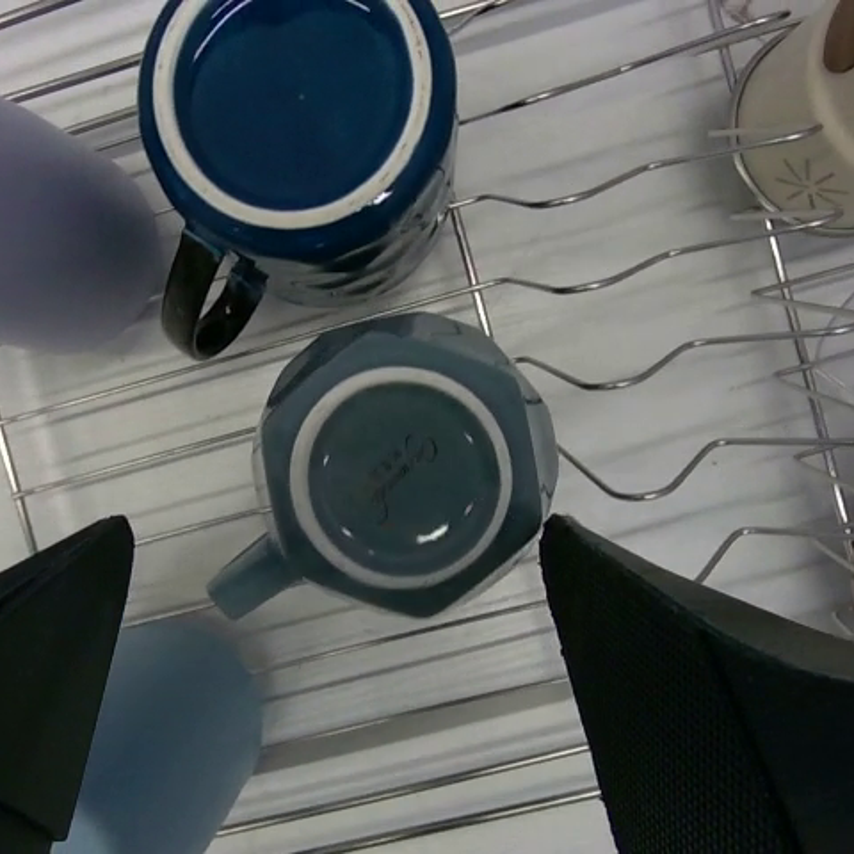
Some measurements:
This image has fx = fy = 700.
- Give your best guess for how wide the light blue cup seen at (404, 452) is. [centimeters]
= 6.5
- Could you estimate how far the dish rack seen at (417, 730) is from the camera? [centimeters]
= 29.3
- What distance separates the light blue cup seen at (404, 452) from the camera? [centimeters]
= 15.0
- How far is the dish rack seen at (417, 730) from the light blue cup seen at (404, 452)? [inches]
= 7.4
